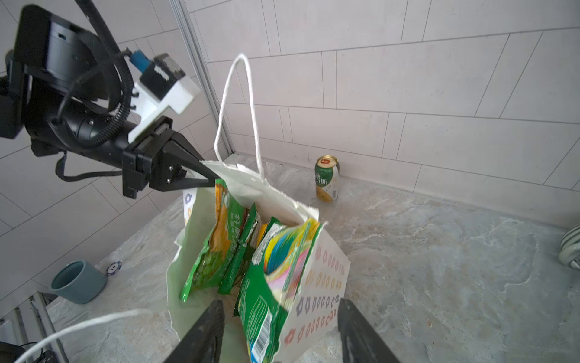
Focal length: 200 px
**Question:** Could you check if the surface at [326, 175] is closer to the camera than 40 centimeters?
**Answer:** no

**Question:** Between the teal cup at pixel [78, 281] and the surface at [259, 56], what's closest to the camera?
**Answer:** the teal cup at pixel [78, 281]

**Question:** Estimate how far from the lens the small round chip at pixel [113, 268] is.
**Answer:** ~56.4 centimeters

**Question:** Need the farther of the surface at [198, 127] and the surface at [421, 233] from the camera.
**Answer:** the surface at [198, 127]

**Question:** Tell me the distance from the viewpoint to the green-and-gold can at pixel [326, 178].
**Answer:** ~53.4 centimeters

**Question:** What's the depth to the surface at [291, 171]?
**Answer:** ~73.5 centimeters

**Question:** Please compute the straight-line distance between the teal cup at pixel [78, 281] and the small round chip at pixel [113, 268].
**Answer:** ~9.6 centimeters

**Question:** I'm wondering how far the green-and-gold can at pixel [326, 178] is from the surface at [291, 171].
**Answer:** ~22.0 centimeters

